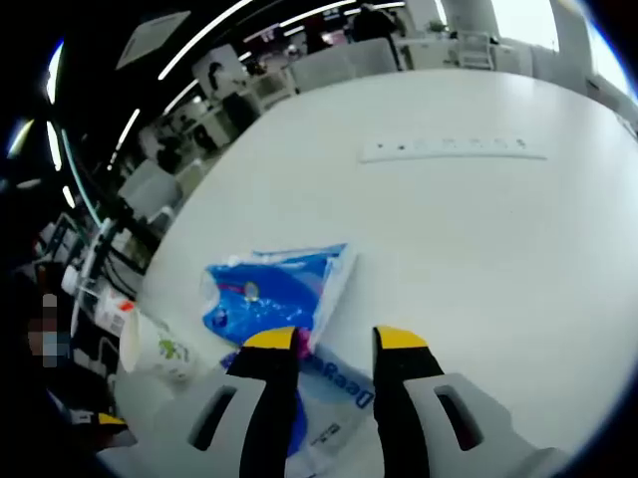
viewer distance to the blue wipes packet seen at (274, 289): 16cm
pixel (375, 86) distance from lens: 51cm
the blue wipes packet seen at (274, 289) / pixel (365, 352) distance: 9cm
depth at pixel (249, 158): 45cm
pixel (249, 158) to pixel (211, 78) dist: 336cm
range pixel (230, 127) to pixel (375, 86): 324cm
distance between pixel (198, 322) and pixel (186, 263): 13cm
